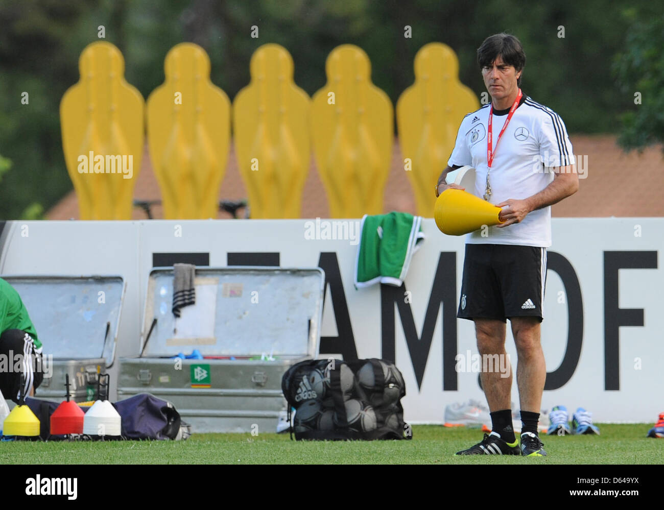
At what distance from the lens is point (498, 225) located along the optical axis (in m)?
9.82

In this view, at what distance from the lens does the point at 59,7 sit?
55.7 meters

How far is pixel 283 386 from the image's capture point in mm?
13531

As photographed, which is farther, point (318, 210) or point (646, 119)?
point (318, 210)

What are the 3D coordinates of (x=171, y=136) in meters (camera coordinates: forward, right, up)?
(19.97, -1.48, 1.10)

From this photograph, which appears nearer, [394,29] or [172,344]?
[172,344]

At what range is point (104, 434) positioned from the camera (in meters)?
12.3

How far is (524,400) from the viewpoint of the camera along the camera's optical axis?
10164 millimetres

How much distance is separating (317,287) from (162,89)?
5098 mm

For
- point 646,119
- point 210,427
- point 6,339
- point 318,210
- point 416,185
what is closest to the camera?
point 6,339

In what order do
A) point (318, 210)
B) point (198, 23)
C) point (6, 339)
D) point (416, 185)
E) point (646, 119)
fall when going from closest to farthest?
point (6, 339)
point (416, 185)
point (646, 119)
point (318, 210)
point (198, 23)

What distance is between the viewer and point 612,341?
15656mm

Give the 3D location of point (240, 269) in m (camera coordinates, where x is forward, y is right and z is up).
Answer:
(15.98, -0.68, -0.11)

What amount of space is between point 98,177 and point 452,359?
528cm

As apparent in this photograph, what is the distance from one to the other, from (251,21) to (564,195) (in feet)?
165

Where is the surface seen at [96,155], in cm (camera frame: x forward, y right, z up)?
(1994, -218, 92)

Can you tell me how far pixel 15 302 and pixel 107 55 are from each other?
8063 millimetres

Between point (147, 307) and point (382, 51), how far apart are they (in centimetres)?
4229

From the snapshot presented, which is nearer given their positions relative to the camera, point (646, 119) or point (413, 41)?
point (646, 119)

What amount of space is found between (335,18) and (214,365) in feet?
143

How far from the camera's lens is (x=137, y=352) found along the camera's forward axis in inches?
644

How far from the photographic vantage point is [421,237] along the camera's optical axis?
15883mm

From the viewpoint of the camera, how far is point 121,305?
15766 millimetres
